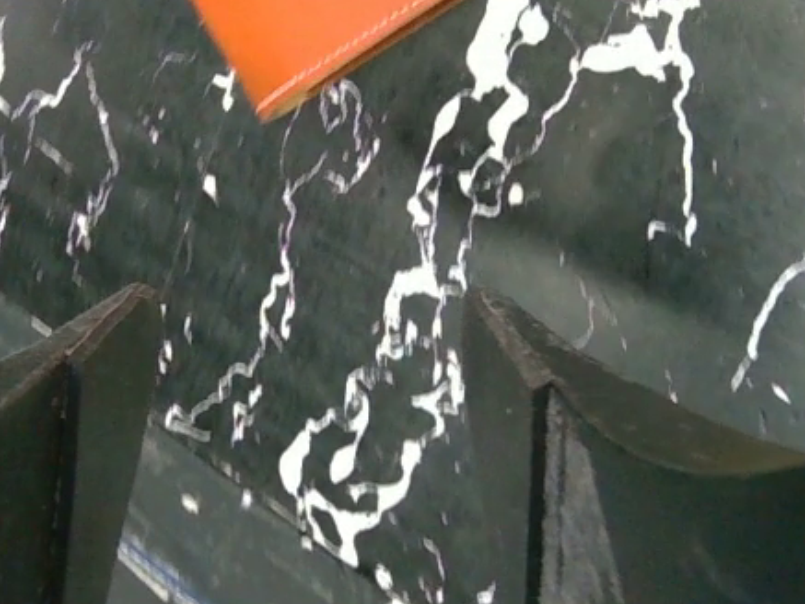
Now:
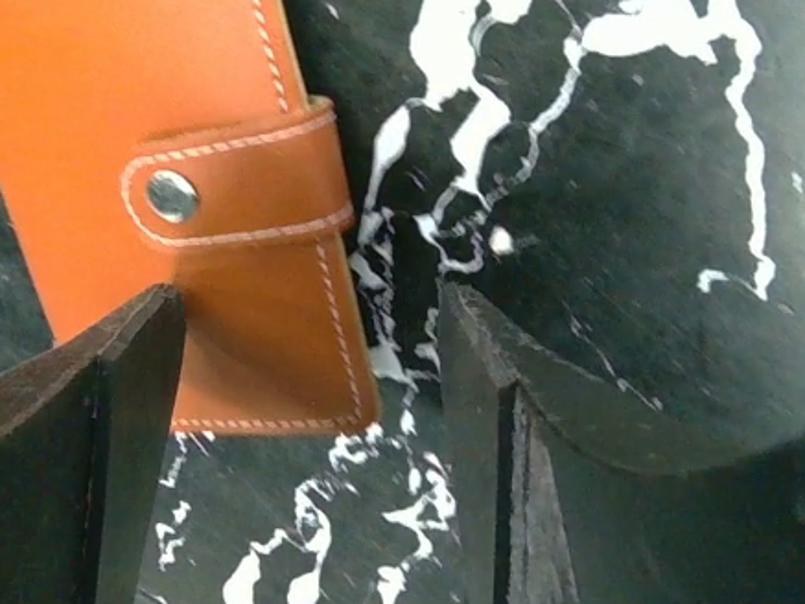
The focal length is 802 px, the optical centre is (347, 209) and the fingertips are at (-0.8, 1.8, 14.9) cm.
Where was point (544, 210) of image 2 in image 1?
[546, 174]
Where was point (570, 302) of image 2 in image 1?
[559, 241]
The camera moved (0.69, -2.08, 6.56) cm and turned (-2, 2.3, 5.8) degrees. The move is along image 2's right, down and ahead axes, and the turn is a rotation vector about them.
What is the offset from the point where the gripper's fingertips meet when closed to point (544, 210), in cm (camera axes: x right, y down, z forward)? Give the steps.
Match in image 1: (546, 174)
Lens distortion: small
Corrected for the turn = (546, 174) rotated by (2, -2.3, -5.8) degrees = (507, 128)
Shift in y = 128 − 210 = -82 px
Pixels from centre = 128 − 209 = -81 px
Depth = (focal length × move down − pixels from centre × move ahead) ÷ shift = (802 × (-2.08) − (-81) × 6.56) ÷ (-82) = (-1668.16 − (-531.36)) ÷ (-82) = -1136.8 ÷ (-82) = 13.9 cm
Right of the camera = (x − centre x) × depth ÷ focal length = (544 − 347) × 13.9 ÷ 802 = 3.4 cm
Down from the camera = (y − centre y) × depth ÷ focal length = (210 − 209) × 13.9 ÷ 802 = 0.0 cm
From the fingertips = (right, down, depth) − fingertips = (3.4, 0.0, 13.9) − (-0.8, 1.8, 14.9) = (4.2, -1.8, -1.0) cm
Would the fingertips close on that exact spot? no
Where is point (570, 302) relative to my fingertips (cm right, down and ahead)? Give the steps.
Match in image 1: (559, 241)
Lens distortion: small
Corrected for the turn = (559, 241) rotated by (2, -2.3, -5.8) degrees = (526, 193)
Shift in y = 193 − 302 = -109 px
Pixels from centre = 193 − 209 = -16 px
Depth = (focal length × move down − pixels from centre × move ahead) ÷ shift = (802 × (-2.08) − (-16) × 6.56) ÷ (-109) = (-1668.16 − (-104.96)) ÷ (-109) = -1563.2 ÷ (-109) = 14.3 cm
Right of the camera = (x − centre x) × depth ÷ focal length = (570 − 347) × 14.3 ÷ 802 = 4.0 cm
Down from the camera = (y − centre y) × depth ÷ focal length = (302 − 209) × 14.3 ÷ 802 = 1.7 cm
From the fingertips = (right, down, depth) − fingertips = (4.0, 1.7, 14.3) − (-0.8, 1.8, 14.9) = (4.8, -0.1, -0.6) cm
Would the fingertips close on that exact spot? maybe
